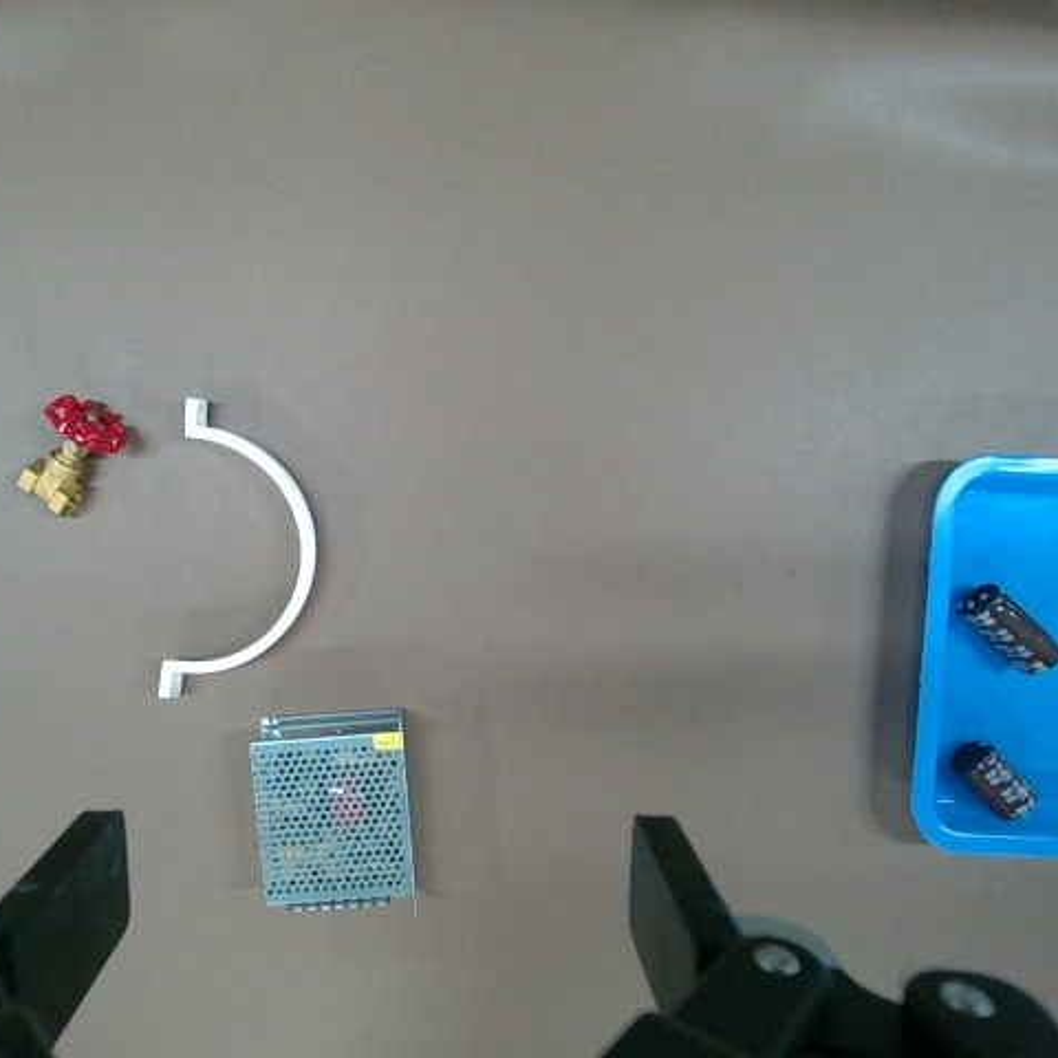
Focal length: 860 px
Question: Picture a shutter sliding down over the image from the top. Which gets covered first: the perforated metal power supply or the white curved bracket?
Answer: the white curved bracket

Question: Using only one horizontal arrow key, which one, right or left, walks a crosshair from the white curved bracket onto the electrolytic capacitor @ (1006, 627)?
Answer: right

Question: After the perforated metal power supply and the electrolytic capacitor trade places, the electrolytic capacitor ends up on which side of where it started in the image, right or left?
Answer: left

